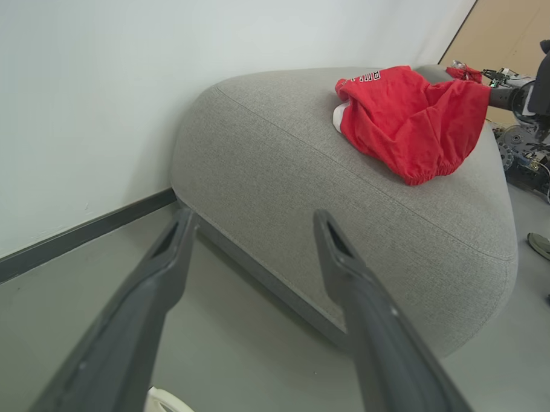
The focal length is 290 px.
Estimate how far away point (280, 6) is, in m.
0.561
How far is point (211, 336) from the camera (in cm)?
48.9
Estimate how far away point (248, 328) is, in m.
0.526
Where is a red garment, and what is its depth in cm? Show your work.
Pixel: (412, 119)
Edge pixels: (344, 110), (476, 141)
Size in the image = √((476 − 344)² + (141 − 110)²) = 136 px
Actual size ≈ 17.3 cm
Depth = focal length × actual size / size in the image = 290 × 17.3 / 136 = 36.9 cm
